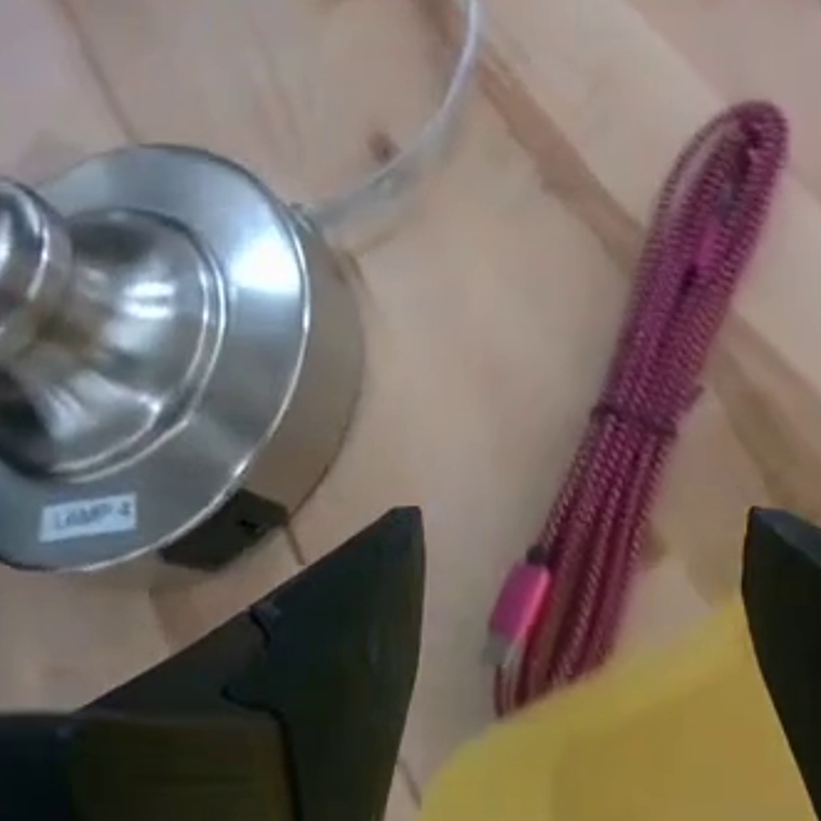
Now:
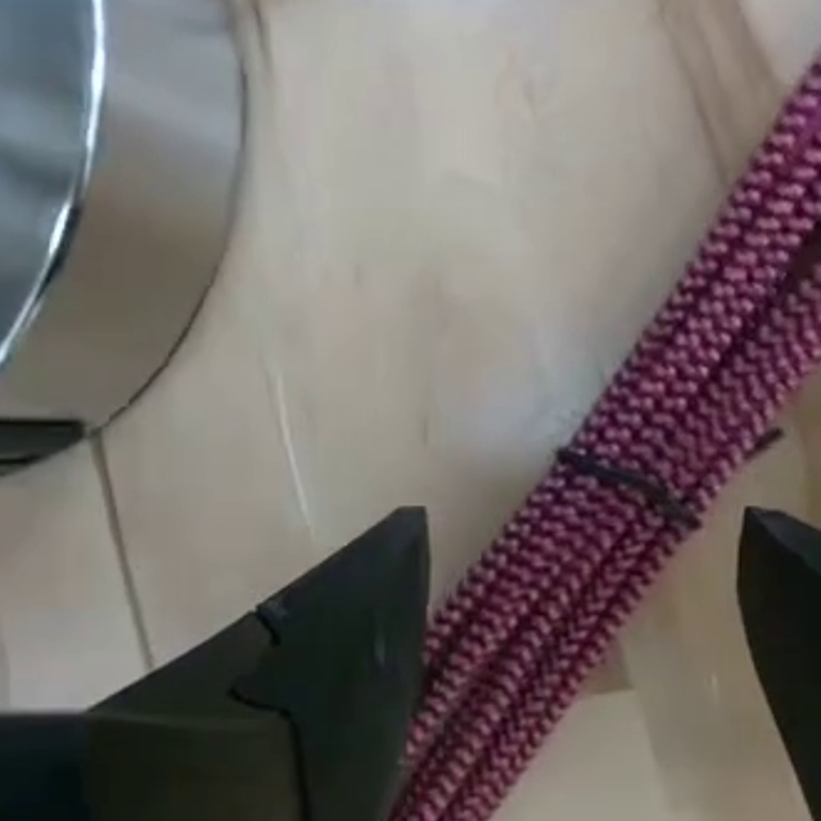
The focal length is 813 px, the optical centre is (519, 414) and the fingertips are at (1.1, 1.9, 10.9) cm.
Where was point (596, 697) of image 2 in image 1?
[648, 563]
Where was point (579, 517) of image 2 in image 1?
[612, 441]
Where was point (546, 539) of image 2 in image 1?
[599, 456]
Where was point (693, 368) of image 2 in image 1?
[647, 351]
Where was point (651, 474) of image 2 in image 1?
[642, 411]
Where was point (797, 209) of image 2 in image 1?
[671, 272]
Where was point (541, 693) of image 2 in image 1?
[615, 568]
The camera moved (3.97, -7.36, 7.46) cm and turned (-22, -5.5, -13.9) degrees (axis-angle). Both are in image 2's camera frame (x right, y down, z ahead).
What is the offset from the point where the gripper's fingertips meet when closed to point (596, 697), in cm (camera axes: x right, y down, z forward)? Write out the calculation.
Match in image 1: (648, 563)
Lens distortion: small
Corrected for the turn = (648, 563) rotated by (22, 5.5, 13.9) degrees = (727, 287)
Parallax in y = 287 − 697 = -410 px
Pixels from centre = 287 − 414 = -127 px
Depth = (focal length × move down − pixels from centre × move ahead) ÷ parallax = (813 × (-7.36) − (-127) × 7.46) ÷ (-410) = (-5983.68 − (-947.42)) ÷ (-410) = -5036.26 ÷ (-410) = 12.3 cm
Right of the camera = (x − centre x) × depth ÷ focal length = (596 − 519) × 12.3 ÷ 813 = 1.2 cm
Down from the camera = (y − centre y) × depth ÷ focal length = (697 − 414) × 12.3 ÷ 813 = 4.3 cm
Offset = (right, down, depth) − fingertips = (1.2, 4.3, 12.3) − (1.1, 1.9, 10.9) = (0.1, 2.4, 1.4) cm
Between the fingers? no
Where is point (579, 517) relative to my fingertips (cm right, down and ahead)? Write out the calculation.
Match in image 1: (612, 441)
Lens distortion: small
Corrected for the turn = (612, 441) rotated by (22, 5.5, 13.9) degrees = (730, 152)
Parallax in y = 152 − 517 = -365 px
Pixels from centre = 152 − 414 = -262 px
Depth = (focal length × move down − pixels from centre × move ahead) ÷ parallax = (813 × (-7.36) − (-262) × 7.46) ÷ (-365) = (-5983.68 − (-1954.52)) ÷ (-365) = -4029.16 ÷ (-365) = 11.0 cm
Right of the camera = (x − centre x) × depth ÷ focal length = (579 − 519) × 11.0 ÷ 813 = 0.8 cm
Down from the camera = (y − centre y) × depth ÷ focal length = (517 − 414) × 11.0 ÷ 813 = 1.4 cm
Offset = (right, down, depth) − fingertips = (0.8, 1.4, 11.0) − (1.1, 1.9, 10.9) = (-0.3, -0.5, 0.1) cm
Between the fingers? yes
